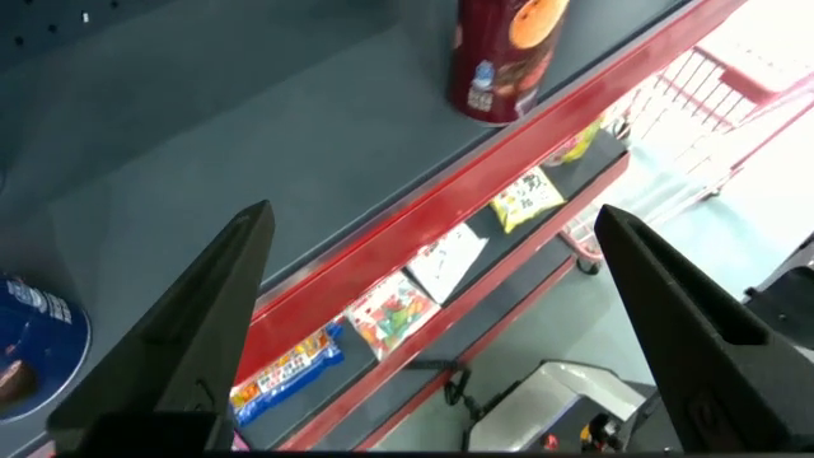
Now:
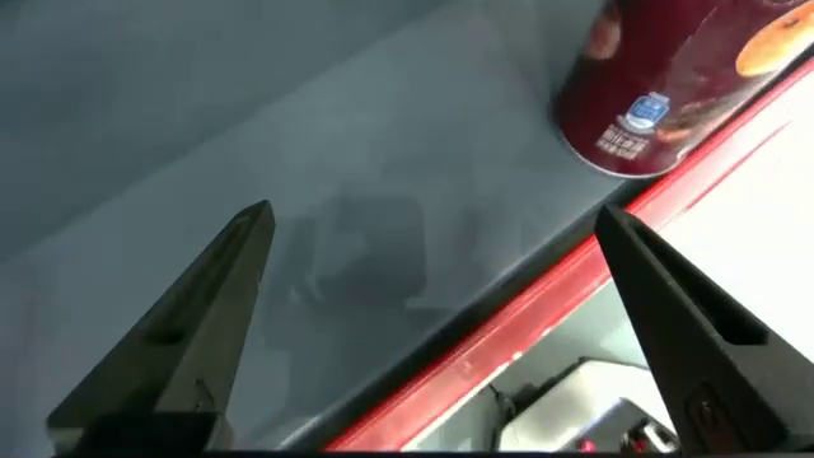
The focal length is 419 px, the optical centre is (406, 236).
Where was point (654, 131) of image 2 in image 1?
[492, 87]
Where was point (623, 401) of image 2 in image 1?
[582, 398]
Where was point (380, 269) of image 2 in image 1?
[332, 180]
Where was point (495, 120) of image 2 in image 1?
[408, 96]
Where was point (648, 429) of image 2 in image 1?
[608, 425]
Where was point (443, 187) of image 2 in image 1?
[373, 134]
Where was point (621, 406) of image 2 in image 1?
[580, 403]
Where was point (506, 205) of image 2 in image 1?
[413, 143]
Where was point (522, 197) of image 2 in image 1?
[423, 138]
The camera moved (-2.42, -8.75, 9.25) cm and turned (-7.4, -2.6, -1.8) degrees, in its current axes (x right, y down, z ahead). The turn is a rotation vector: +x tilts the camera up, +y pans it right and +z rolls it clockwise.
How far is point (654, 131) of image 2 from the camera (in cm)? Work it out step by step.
In image 1: (492, 87)
Lens distortion: small
With the camera's turn undone = (492, 87) rotated by (7.4, 2.6, 1.8) degrees = (523, 24)
Shift in x = 523 - 654 = -131 px
Pixels from centre = 523 - 406 = 117 px
Depth = (focal length * move right - pixels from centre * move ahead) / shift = (419 * (-2.42) - 117 * 9.25) / (-131) = (-1013.98 - 1082.25) / (-131) = -2096.23 / (-131) = 16.0 cm
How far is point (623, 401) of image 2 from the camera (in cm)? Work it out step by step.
In image 1: (582, 398)
Lens distortion: small
With the camera's turn undone = (582, 398) rotated by (7.4, 2.6, 1.8) degrees = (593, 346)
Shift in y = 346 - 401 = -55 px
Pixels from centre = 346 - 236 = 110 px
Depth = (focal length * move down - pixels from centre * move ahead) / shift = (419 * (-8.75) - 110 * 9.25) / (-55) = (-3666.25 - 1017.5) / (-55) = -4683.75 / (-55) = 85.2 cm
